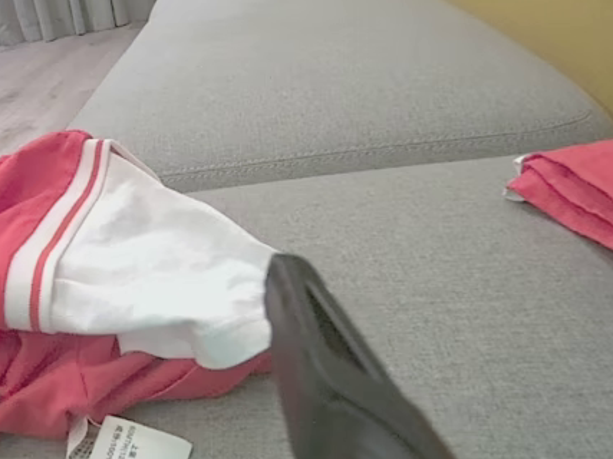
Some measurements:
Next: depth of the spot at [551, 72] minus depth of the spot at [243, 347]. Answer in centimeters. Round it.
52 cm farther.
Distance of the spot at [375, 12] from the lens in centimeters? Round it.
Roughly 106 cm.
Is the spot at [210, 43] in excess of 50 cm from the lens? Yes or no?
Yes
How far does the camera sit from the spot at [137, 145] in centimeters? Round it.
Close to 70 cm.
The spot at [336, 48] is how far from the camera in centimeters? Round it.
88 cm, roughly.
